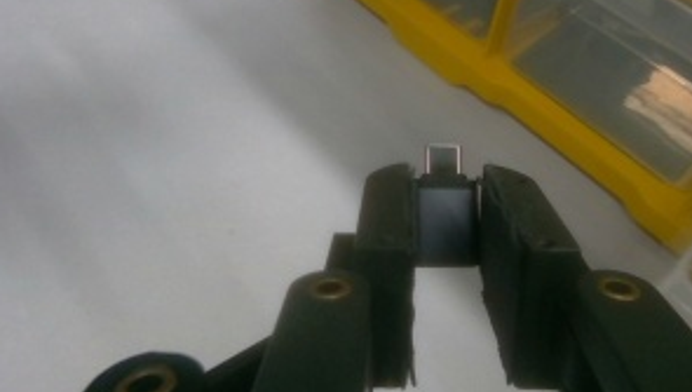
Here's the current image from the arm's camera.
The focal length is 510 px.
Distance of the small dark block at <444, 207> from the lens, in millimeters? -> 89mm
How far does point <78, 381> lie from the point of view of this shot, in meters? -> 0.204m
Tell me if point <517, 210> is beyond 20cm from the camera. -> No
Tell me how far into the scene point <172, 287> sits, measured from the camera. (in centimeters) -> 22.2cm
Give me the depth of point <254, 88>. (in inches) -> 11.0in
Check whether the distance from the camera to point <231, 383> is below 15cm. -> Yes
